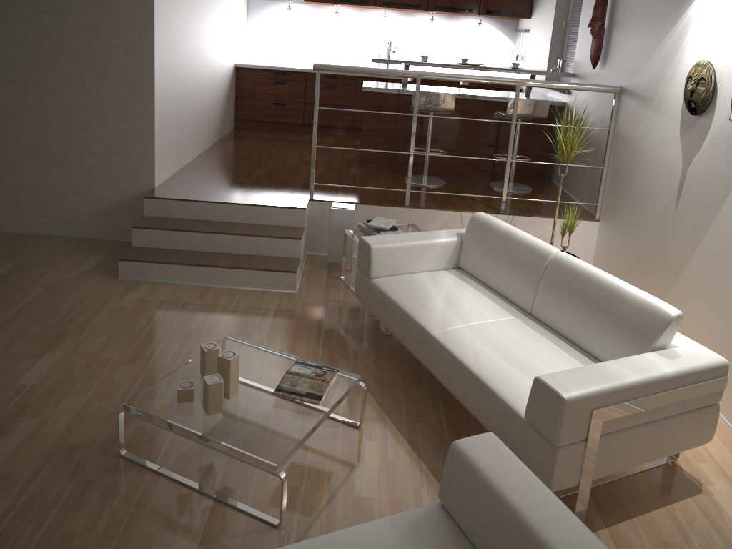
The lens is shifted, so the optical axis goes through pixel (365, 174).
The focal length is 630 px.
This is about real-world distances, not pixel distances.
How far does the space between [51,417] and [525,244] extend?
2.44 m

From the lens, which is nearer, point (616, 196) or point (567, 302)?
point (567, 302)

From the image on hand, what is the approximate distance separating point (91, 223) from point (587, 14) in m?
4.55

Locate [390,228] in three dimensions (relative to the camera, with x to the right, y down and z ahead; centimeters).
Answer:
(17, 36, 423)

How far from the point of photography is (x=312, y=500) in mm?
2417

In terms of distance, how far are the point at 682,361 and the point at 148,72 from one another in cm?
392

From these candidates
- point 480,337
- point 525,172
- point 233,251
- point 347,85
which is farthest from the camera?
point 347,85

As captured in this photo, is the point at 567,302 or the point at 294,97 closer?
the point at 567,302

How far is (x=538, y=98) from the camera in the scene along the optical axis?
20.1 ft

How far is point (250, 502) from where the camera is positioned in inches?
93.7

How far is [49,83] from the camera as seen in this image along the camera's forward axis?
4700mm

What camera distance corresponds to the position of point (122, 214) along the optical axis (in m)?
4.93

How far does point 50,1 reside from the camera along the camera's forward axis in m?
4.56

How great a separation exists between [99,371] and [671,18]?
395cm

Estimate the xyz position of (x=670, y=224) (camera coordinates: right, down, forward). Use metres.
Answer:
(1.87, 0.30, 3.83)

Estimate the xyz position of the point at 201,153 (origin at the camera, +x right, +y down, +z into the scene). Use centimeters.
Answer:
(-164, -21, 623)

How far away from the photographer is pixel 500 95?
241 inches

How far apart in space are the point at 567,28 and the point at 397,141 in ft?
7.19

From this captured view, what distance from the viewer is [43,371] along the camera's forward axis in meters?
3.13

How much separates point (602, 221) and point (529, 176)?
4.46 ft

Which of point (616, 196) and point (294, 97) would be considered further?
point (294, 97)

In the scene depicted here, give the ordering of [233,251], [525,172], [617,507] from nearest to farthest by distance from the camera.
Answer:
[617,507] < [233,251] < [525,172]

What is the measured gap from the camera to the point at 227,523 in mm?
2272
